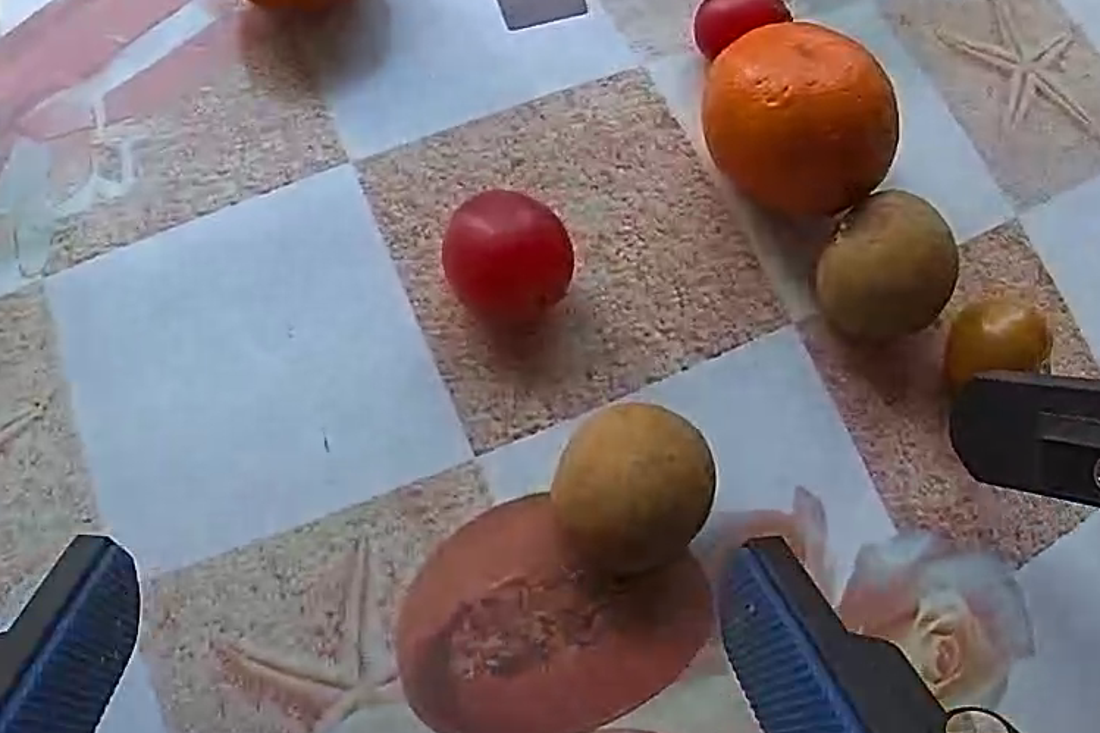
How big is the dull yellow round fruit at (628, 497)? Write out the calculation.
Actual size ~ 2.7 cm
Endpoints: (592, 570), (671, 412)
Size in the image = sqrt((671 - 592)**2 + (570 - 412)**2) = 177 px
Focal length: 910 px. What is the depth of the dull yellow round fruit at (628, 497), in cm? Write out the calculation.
Depth = focal length * actual size / size in the image = 910 * 2.7 / 177 = 13.9 cm
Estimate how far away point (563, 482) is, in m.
0.136
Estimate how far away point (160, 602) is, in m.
0.145
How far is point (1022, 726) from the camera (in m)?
0.129
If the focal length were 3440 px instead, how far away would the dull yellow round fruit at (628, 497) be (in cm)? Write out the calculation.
Depth = focal length * actual size / size in the image = 3440 * 2.7 / 177 = 52.5 cm
